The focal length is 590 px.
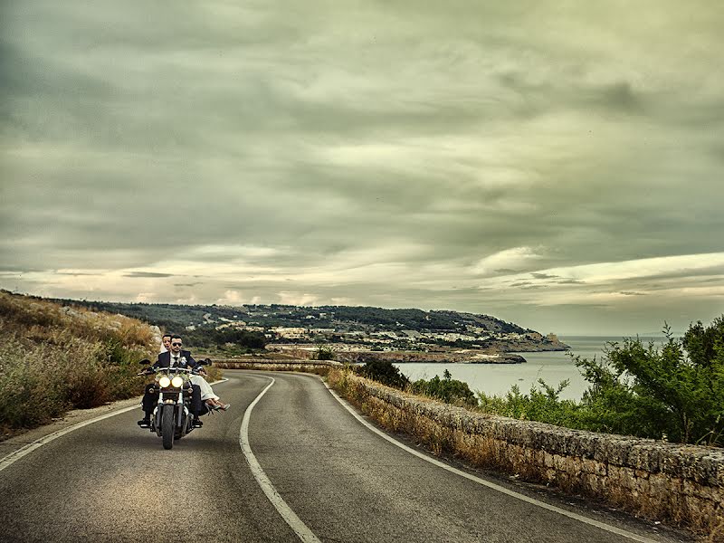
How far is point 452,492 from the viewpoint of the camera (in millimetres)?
7395

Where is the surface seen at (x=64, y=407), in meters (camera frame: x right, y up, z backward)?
(-7.27, -3.33, -14.38)

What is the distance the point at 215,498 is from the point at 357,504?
162 centimetres

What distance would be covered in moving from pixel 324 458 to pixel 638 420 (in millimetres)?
4936

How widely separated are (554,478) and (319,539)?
159 inches

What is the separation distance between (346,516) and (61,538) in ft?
8.76

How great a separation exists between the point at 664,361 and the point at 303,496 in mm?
5559

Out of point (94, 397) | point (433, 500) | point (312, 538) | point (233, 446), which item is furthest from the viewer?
point (94, 397)

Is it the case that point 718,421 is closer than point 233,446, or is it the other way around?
point 718,421

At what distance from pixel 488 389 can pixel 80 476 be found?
52.2 metres

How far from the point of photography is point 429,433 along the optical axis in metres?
11.8

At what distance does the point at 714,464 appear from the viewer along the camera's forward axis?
584 cm

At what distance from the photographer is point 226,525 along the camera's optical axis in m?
5.67

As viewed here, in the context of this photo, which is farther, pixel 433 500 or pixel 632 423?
pixel 632 423

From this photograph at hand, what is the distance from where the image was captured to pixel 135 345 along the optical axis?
30953 millimetres

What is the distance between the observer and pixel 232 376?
40.0 m

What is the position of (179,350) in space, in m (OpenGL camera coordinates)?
(-3.42, -1.48, -11.03)

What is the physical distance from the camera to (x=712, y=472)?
5.84 meters

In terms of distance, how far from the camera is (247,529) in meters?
5.55

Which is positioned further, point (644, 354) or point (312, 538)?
point (644, 354)

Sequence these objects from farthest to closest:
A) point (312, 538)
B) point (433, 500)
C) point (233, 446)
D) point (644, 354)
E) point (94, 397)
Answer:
point (94, 397) > point (233, 446) > point (644, 354) > point (433, 500) > point (312, 538)

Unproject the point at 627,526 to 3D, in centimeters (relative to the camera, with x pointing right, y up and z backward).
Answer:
(276, -265, -611)

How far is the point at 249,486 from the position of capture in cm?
739
